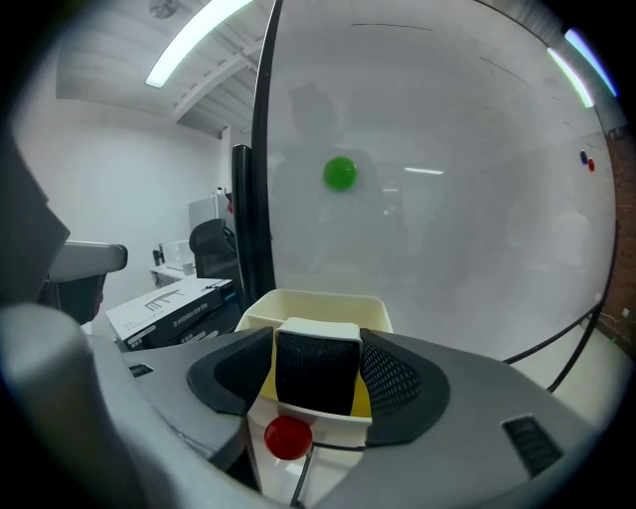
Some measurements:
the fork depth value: No fork visible
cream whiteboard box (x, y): column 309, row 298
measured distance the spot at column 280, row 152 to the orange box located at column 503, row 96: Not in view
